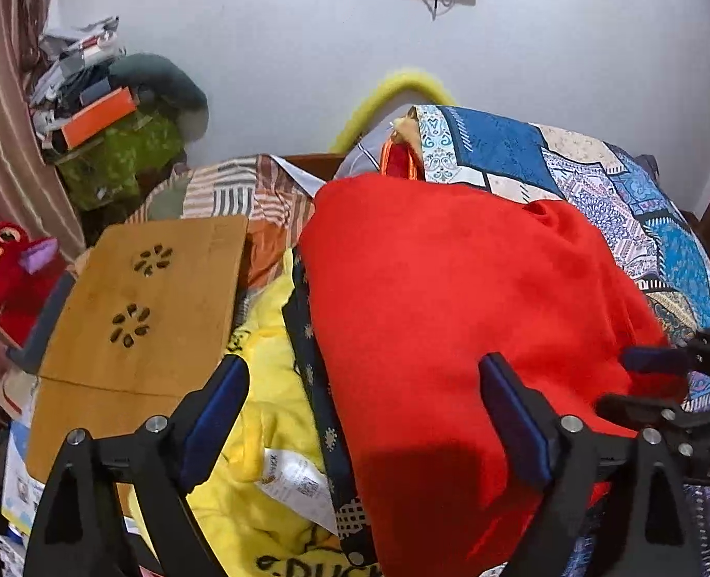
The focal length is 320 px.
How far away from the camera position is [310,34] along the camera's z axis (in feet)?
2.805

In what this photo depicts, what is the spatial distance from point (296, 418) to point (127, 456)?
19.0cm

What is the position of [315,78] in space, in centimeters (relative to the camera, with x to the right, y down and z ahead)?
(-15.1, -77.8, 99.2)

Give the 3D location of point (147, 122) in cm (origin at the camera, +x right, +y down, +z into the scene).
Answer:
(-76.6, -59.5, 86.4)

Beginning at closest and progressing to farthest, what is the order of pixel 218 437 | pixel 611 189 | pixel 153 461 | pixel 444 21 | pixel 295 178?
pixel 153 461, pixel 218 437, pixel 611 189, pixel 295 178, pixel 444 21

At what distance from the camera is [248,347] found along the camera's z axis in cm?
31.7

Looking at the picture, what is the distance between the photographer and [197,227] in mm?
513

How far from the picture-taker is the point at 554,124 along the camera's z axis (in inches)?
40.11

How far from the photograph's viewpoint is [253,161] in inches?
26.24

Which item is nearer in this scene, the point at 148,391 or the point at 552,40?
the point at 148,391

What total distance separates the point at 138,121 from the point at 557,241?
1.233 meters

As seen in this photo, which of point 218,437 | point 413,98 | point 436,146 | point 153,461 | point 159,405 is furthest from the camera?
point 413,98

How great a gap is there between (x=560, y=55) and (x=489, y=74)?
0.333m

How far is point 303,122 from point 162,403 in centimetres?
114.8

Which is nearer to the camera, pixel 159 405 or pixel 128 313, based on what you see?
pixel 159 405

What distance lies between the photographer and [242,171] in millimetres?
657

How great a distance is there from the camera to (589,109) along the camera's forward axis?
36.16 inches

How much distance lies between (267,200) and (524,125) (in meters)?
0.542

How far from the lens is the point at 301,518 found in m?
0.183

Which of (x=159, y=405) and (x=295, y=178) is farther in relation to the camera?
(x=295, y=178)

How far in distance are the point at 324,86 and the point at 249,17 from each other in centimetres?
41.7

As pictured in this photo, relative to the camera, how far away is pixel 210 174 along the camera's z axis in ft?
2.198

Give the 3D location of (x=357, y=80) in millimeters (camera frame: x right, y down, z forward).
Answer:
(5, -768, 994)
